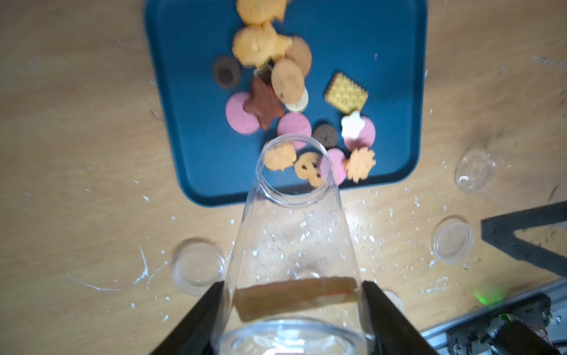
**The gripper's maximum opening is 2 centimeters. Is the orange cookie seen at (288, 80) narrow enough to go between the fingers? Write 1 for yes and 0 for no.**
0

**Hey, the place where the orange cookie seen at (288, 80) is: how would the blue tray seen at (365, 37) have to move to get there, in the camera's left/right, up/down and forward/back? A rough figure will do.**
left by 9 centimeters; down by 6 centimeters; back by 2 centimeters

